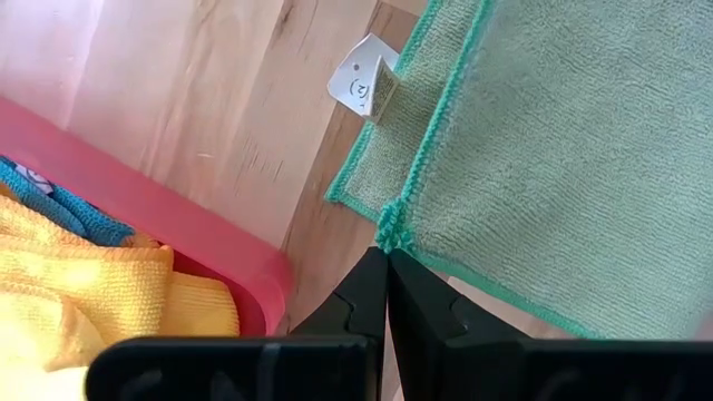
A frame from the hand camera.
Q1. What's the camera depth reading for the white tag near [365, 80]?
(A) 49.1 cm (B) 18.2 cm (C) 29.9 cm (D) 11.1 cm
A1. B

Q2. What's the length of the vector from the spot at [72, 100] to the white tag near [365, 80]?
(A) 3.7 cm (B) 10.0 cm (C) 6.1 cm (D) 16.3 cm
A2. D

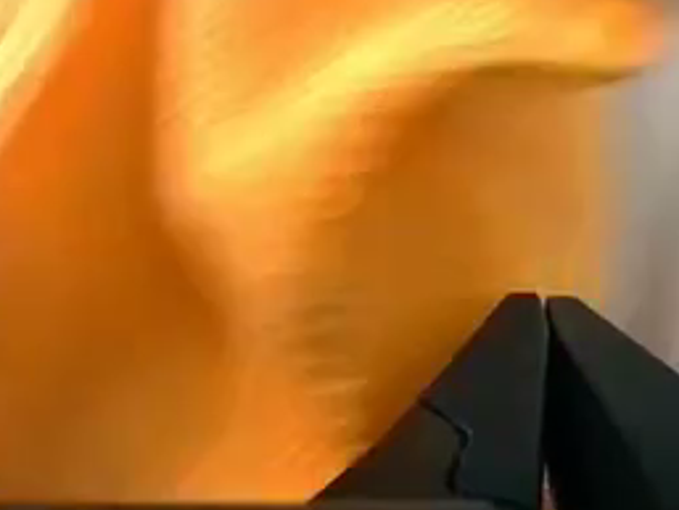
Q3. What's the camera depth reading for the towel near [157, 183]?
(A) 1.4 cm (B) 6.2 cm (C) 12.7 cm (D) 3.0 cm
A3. C

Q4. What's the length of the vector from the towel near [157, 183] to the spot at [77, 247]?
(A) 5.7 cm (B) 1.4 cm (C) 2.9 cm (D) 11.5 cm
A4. B

